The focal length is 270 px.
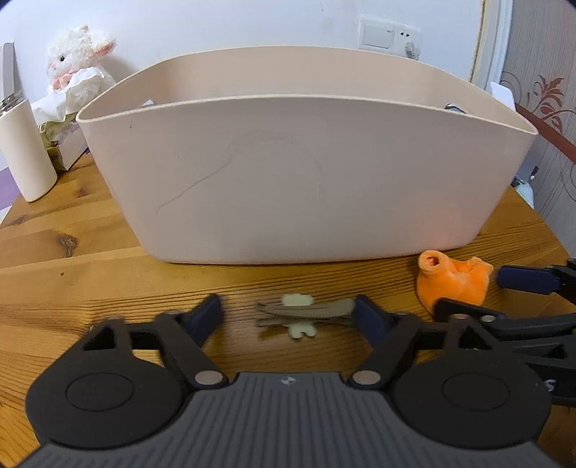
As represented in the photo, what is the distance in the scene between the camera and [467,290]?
0.471 ft

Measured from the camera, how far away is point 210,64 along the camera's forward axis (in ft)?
0.780

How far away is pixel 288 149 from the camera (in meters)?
0.110

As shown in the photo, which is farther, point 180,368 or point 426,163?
point 426,163

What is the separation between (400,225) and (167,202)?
13.7 centimetres

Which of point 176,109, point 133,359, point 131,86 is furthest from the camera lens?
point 131,86

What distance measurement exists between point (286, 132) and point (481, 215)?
0.501ft

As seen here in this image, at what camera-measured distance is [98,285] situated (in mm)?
168

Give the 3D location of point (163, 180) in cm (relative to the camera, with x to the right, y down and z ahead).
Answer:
(-6.2, -2.7, 12.0)

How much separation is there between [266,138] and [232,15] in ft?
1.610

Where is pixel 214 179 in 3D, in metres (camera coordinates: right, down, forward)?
(-0.035, -0.026, 0.121)

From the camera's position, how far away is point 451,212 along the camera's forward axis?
152 millimetres

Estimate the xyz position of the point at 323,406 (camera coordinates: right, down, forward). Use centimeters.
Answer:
(0.7, 3.8, 5.0)

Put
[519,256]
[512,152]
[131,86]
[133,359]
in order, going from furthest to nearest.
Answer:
[519,256], [131,86], [512,152], [133,359]

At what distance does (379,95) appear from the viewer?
27.3 cm

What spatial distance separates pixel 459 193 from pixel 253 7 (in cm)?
51.6

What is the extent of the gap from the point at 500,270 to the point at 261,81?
0.976 ft

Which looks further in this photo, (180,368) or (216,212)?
(216,212)

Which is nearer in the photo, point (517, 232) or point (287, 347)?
point (287, 347)

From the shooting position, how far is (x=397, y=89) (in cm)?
26.4

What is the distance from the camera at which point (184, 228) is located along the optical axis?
0.489 ft

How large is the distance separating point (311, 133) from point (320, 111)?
1.0 centimetres

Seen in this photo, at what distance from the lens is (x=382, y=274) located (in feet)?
0.600
